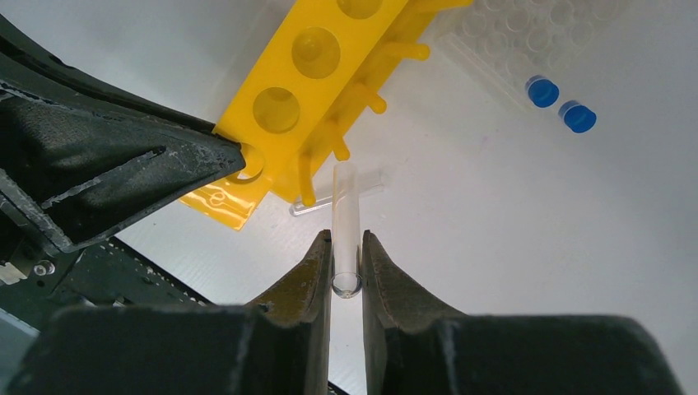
- How far back from the lens is pixel (x=497, y=296)? Answer in a sentence.
- The distance between the lens and pixel (x=497, y=296) is 0.316 metres.
- How far back from the lens is pixel (x=270, y=69)? Answer in a sentence.
- The distance between the lens and pixel (x=270, y=69) is 0.160 metres.
- How far back from the lens is pixel (x=306, y=25)? Answer in a sentence.
- The distance between the lens and pixel (x=306, y=25) is 0.154 metres.
- How far back from the lens is pixel (x=127, y=334)? Answer in a sentence.
- The distance between the lens and pixel (x=127, y=334) is 0.032 metres.
- How far back from the lens is pixel (x=324, y=127)? Answer in a sentence.
- The distance between the lens and pixel (x=324, y=127) is 0.255 metres.
- How far back from the lens is pixel (x=456, y=75)? Answer in a sentence.
- The distance between the lens and pixel (x=456, y=75) is 0.258 metres.
- Estimate the true distance between pixel (x=312, y=271) and pixel (x=497, y=296). Answer in a sentence.
- The 3D distance between pixel (x=312, y=271) and pixel (x=497, y=296) comes to 0.268 metres.
- Tell me the distance from the viewpoint to pixel (x=312, y=271). Answer in a sentence.
- Seen from the camera, pixel (x=312, y=271) lies at a depth of 0.098 metres.
